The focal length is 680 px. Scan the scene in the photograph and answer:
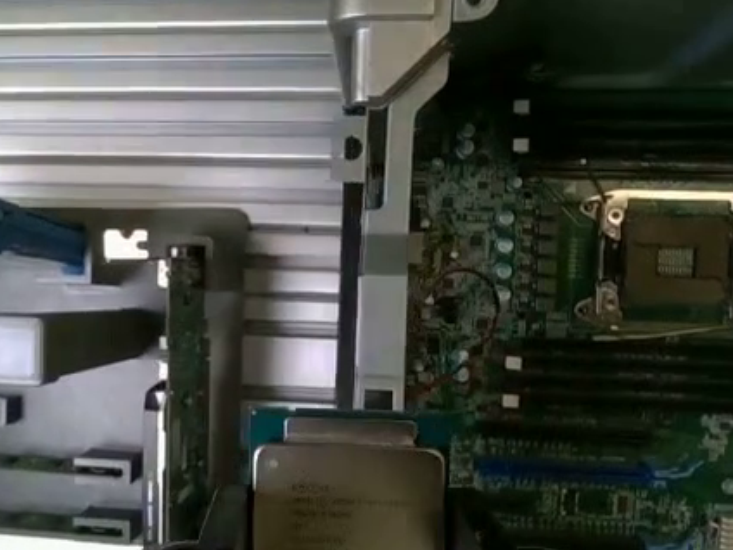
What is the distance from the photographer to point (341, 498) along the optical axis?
135 mm

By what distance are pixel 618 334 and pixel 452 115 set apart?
0.498 ft

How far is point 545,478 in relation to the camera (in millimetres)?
385

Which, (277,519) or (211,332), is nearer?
(277,519)

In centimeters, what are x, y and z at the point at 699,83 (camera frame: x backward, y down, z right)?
(-38.3, -9.9, 17.3)

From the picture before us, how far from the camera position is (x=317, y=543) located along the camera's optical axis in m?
0.13

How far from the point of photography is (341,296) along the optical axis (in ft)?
1.28

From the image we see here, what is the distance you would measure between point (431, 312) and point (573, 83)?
0.15 m

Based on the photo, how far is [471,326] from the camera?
1.276ft

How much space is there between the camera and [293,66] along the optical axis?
0.41 m

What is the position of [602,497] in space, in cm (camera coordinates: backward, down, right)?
(-38.4, 12.4, 13.1)

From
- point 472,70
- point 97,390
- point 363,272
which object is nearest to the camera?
point 363,272

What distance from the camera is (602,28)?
30.0 cm

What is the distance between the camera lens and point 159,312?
400mm

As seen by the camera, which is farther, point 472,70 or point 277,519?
point 472,70

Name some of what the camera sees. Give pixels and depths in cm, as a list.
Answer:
- cpu (348, 524): 13.4 cm

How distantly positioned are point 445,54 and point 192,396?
21.5cm

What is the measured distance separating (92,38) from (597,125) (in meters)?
0.30
